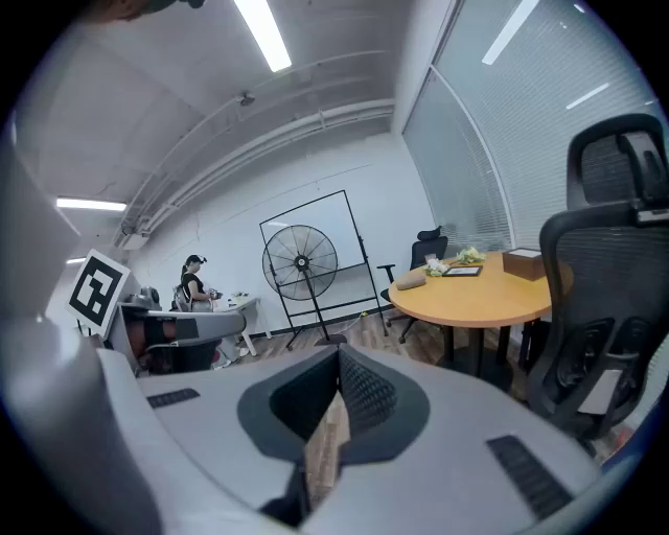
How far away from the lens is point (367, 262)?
179.9 centimetres

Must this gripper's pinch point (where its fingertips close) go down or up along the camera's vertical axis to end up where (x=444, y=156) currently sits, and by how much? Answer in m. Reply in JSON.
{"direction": "up", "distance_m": 1.125}

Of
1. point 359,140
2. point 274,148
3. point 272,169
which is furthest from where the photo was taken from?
point 272,169

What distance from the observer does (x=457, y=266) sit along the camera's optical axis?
855 mm

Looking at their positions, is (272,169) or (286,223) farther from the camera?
(272,169)

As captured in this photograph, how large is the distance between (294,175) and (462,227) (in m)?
2.306

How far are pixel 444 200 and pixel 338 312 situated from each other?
79.55 inches

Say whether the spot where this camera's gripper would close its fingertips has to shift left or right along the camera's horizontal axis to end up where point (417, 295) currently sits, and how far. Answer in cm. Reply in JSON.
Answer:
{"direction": "right", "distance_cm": 38.0}

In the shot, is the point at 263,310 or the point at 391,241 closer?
the point at 391,241

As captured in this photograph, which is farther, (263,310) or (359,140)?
(263,310)

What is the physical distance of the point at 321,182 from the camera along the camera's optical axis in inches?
83.23

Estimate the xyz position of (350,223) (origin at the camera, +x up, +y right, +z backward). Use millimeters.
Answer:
(507, 142, -1769)

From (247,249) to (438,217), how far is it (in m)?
2.775

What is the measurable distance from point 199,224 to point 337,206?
2758 millimetres

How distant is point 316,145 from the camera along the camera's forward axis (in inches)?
81.48

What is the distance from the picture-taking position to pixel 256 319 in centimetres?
240.8

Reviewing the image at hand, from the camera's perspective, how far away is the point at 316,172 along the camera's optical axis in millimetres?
2111

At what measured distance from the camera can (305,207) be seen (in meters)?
1.813

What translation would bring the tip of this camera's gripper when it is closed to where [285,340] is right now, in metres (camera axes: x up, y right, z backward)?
(-1.052, -0.785, -2.095)

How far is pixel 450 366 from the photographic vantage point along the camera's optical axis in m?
0.886

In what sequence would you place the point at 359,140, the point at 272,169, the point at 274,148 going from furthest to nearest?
the point at 272,169 → the point at 359,140 → the point at 274,148

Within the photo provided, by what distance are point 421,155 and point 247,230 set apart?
8.797 feet

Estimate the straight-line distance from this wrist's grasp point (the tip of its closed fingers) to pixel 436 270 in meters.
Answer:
0.917

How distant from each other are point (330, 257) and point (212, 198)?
263.5 cm

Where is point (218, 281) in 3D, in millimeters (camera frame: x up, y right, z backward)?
(-260, -2150, -2450)

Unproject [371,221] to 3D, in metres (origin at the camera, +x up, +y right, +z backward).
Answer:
(0.624, 0.449, -2.058)

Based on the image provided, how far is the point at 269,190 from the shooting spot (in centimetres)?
221.3
